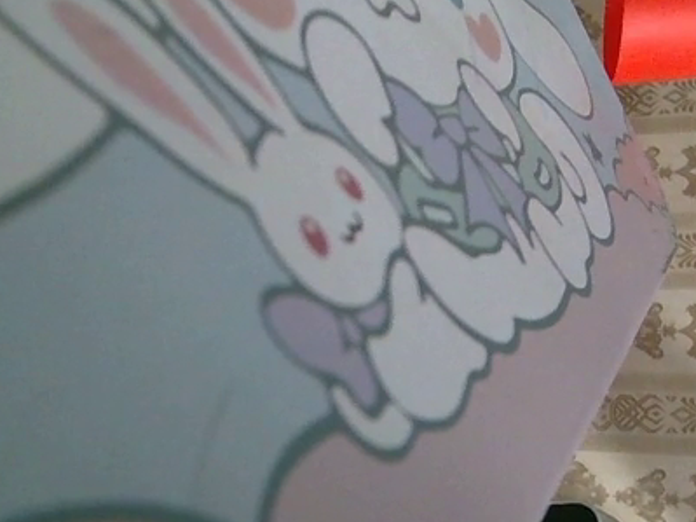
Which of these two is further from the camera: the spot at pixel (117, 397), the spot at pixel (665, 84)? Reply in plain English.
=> The spot at pixel (665, 84), I'd say.
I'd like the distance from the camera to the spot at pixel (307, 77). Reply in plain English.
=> It's roughly 5.4 cm from the lens.
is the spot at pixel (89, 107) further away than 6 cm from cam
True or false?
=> false
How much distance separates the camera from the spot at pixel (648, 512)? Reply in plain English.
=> The camera is 55.0 cm from the spot at pixel (648, 512).
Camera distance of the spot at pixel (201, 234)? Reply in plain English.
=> Looks like 4.2 cm.
